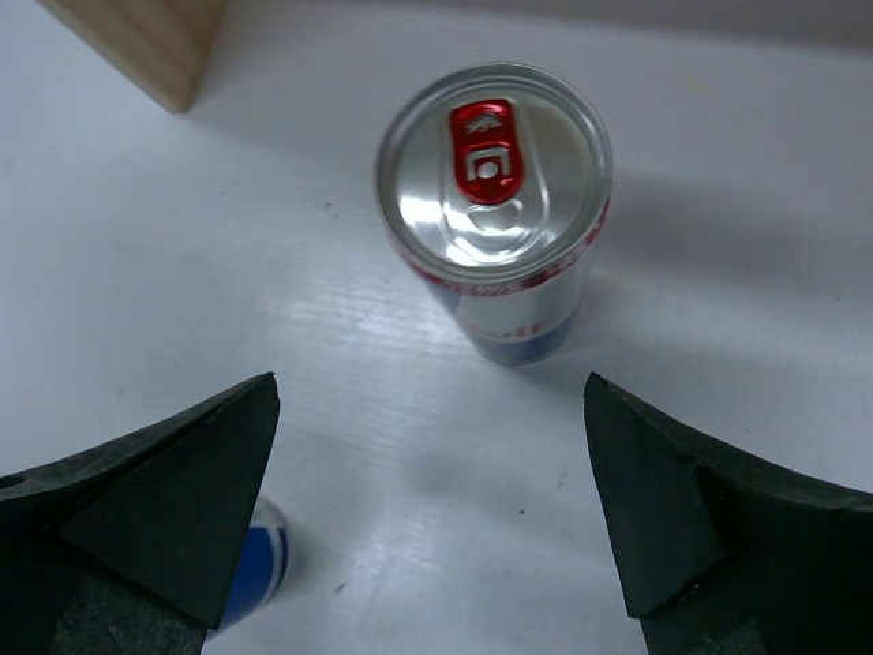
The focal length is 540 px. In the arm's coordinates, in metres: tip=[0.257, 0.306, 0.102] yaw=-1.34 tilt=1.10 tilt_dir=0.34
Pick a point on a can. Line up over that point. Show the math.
Can: at (495, 163)
Spot straight below the gripper: (479, 408)
Gap right in the image: about 0.025 m
Gap up in the image: about 0.044 m
Image right, in the arm's axes = (cos(yaw), sin(yaw)) = (cos(-1.34), sin(-1.34)) = (0.229, -0.973)
Image up, in the arm's axes = (-sin(yaw), cos(yaw)) = (0.973, 0.229)
Move = gap right * image right + gap up * image up = 0.025 * (0.229, -0.973) + 0.044 * (0.973, 0.229) = (0.049, -0.014) m
Target = tip + move = (0.257, 0.306) + (0.049, -0.014) = (0.306, 0.292) m
Distance to move = sqrt(0.049^2 + (-0.014)^2) = 0.051 m
Lined up before the move (within 0.02 m)? 0.051 >= 0.02, so no
